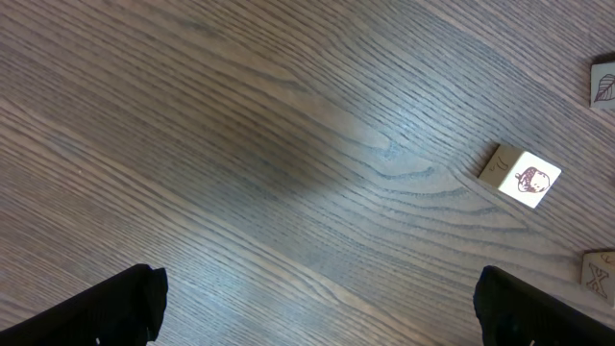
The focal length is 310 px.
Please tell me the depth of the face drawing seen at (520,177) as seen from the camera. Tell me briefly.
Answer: The camera is 206mm from the face drawing seen at (520,177).
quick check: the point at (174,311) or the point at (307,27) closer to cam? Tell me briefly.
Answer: The point at (307,27) sits closer.
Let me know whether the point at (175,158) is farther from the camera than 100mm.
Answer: Yes.
